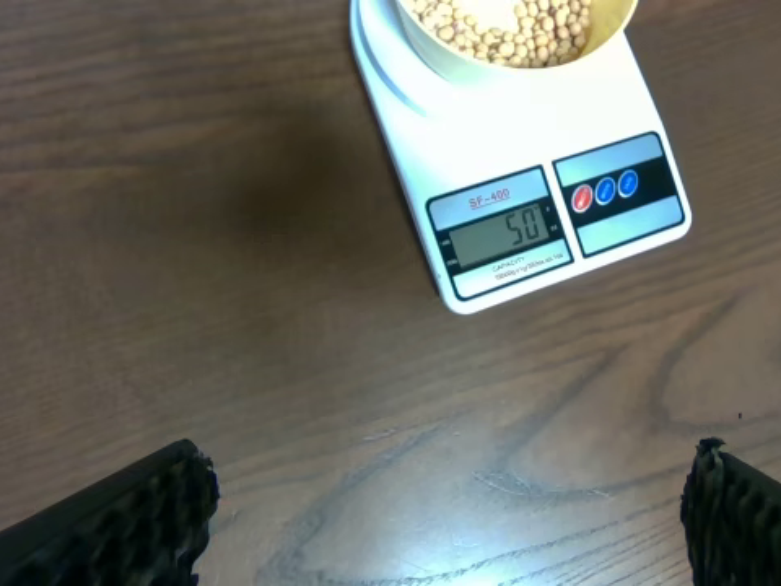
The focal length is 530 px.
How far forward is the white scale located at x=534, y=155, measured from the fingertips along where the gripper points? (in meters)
0.215
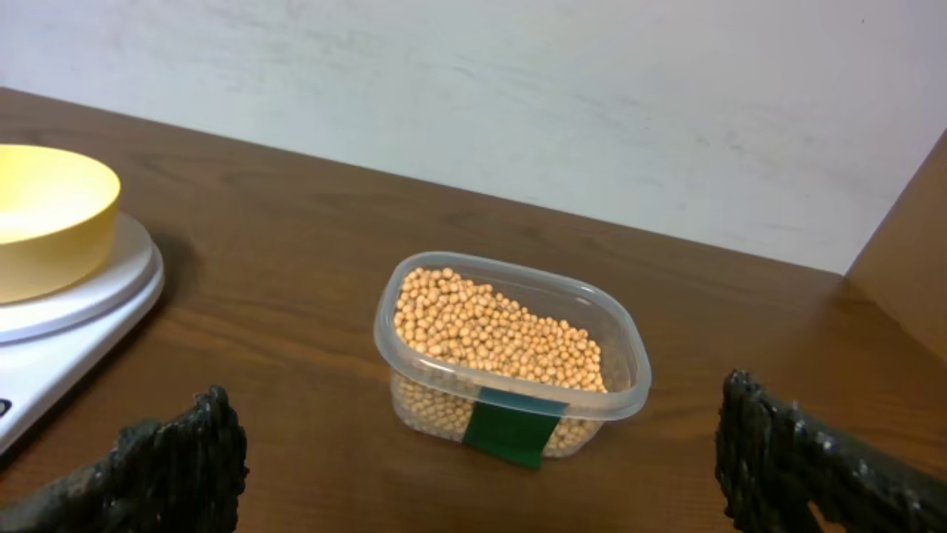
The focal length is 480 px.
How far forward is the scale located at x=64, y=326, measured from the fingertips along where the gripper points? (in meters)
0.151
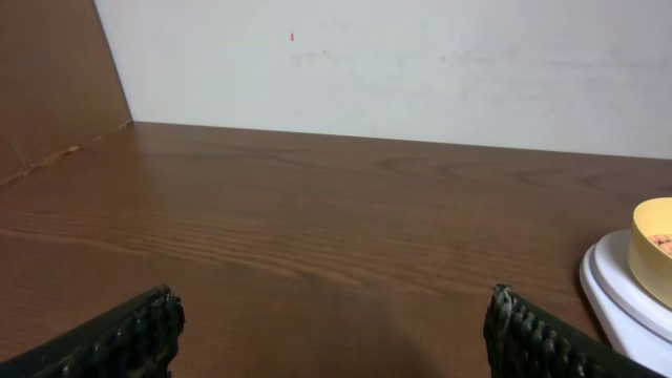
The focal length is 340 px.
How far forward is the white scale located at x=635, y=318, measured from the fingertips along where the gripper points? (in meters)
0.117
